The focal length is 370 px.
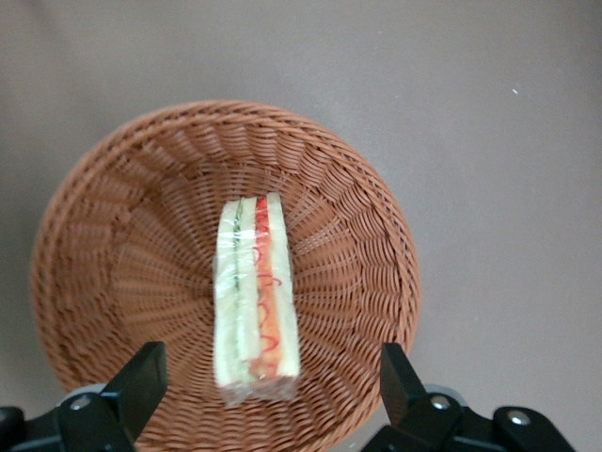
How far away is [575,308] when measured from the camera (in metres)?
0.336

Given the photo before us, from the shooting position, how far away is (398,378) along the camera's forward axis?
11.9cm

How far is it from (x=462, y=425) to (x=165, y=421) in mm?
281

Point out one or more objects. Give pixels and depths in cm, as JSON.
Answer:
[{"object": "basket", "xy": [121, 189], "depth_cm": 28.6}, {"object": "sandwich", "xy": [254, 296], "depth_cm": 23.2}]

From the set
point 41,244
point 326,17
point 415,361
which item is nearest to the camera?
point 41,244

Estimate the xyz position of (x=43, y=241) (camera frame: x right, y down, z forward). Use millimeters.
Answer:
(-190, 8, 264)

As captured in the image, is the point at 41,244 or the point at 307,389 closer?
the point at 41,244

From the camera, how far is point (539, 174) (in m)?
0.320

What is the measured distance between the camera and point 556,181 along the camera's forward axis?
321 mm

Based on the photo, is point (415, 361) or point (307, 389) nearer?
point (307, 389)

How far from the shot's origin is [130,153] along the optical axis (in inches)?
10.42

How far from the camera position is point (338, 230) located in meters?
0.313

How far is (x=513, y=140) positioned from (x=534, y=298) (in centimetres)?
14.6

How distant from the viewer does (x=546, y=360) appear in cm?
34.2

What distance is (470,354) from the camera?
341 mm

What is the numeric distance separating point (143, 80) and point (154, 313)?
0.650ft

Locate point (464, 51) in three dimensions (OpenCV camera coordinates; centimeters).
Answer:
(13.5, -15.1, 30.5)

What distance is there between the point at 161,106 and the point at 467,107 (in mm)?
262
